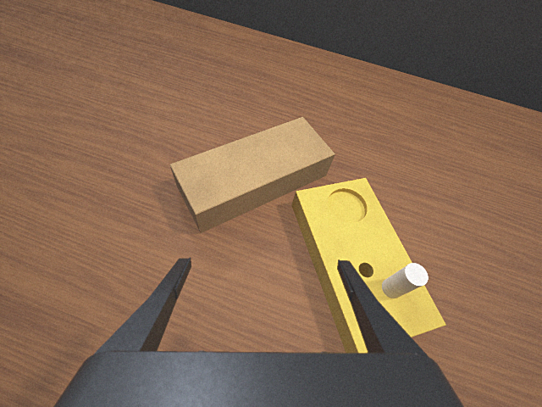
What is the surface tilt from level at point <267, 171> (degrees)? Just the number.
0
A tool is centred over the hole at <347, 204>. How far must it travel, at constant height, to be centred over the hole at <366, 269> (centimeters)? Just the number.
7.6
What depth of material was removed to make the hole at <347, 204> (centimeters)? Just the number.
0.7
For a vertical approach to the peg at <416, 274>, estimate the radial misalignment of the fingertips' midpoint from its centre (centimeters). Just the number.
13.6
